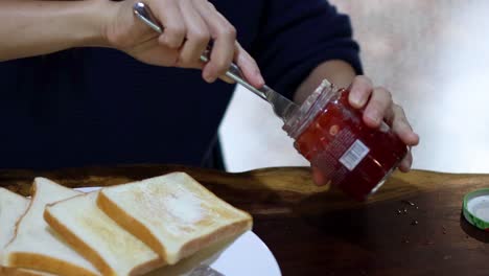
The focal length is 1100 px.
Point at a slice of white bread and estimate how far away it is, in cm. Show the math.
Location: (172, 214)
Edge pixels: (97, 200), (250, 228)
Size in pixels = √((250 - 97)² + (228 - 200)²) = 156 px
Actual size ≈ 12.6 cm
Distance from the camera = focal length × actual size / size in pixels = 1100 × 12.6 / 156 = 88.8 cm
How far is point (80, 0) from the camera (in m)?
1.035
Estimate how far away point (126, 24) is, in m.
0.967
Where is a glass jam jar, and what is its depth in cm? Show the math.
Location: (344, 142)
Edge pixels: (301, 106), (386, 178)
Size in pixels = √((386 - 301)² + (178 - 106)²) = 111 px
Actual size ≈ 9.6 cm
Distance from the camera = focal length × actual size / size in pixels = 1100 × 9.6 / 111 = 95.1 cm
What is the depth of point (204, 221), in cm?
89.5
